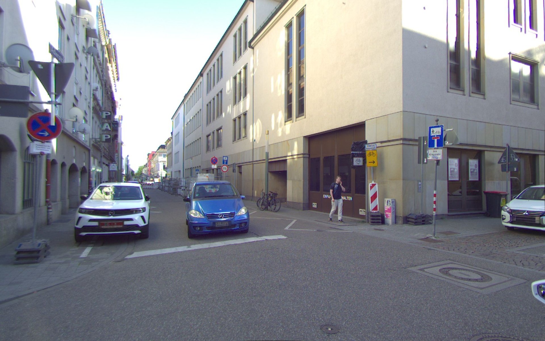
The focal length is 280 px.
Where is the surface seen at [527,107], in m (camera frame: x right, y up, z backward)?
(12.36, 3.06, -13.64)

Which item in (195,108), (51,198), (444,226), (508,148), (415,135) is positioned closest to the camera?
(444,226)

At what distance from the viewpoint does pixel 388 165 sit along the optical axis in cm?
1069

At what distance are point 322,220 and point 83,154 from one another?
16.2 meters

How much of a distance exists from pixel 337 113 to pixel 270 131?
7150 mm

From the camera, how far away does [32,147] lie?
7.64 meters

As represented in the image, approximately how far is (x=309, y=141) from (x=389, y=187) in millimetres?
6442

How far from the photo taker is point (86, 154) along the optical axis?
62.5 ft

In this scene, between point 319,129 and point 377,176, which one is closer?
point 377,176

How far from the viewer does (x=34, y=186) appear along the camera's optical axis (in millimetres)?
7823

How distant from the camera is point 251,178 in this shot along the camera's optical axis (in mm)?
22871

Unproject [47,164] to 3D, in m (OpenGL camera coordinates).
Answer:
(-8.04, 0.27, -9.89)

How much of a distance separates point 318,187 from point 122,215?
1031cm

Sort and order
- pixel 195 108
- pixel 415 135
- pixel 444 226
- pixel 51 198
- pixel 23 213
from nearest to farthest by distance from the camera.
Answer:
1. pixel 23 213
2. pixel 444 226
3. pixel 415 135
4. pixel 51 198
5. pixel 195 108

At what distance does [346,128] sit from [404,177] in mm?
4060

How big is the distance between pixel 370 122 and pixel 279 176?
1055 centimetres

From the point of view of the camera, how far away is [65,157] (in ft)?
42.6

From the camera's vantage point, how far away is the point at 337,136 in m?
14.0

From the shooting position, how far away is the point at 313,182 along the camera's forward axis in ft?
54.2

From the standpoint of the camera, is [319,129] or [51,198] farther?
[319,129]

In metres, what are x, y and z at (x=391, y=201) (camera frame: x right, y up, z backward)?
(4.35, -1.02, -10.43)

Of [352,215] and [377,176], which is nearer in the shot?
[377,176]

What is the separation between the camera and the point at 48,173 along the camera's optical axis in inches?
442
